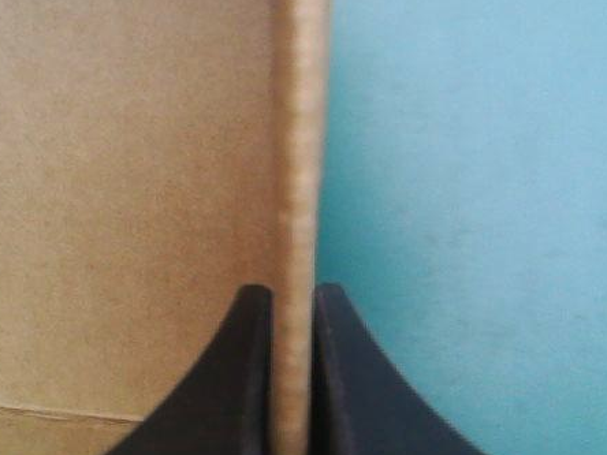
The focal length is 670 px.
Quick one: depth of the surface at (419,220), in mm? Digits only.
289
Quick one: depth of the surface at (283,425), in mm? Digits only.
91
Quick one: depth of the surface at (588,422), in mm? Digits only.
292
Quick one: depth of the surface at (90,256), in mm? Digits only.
187
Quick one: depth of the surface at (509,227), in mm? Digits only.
287
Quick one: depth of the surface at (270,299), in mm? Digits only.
113
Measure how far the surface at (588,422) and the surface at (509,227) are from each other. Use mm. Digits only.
85
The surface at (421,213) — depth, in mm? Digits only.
289
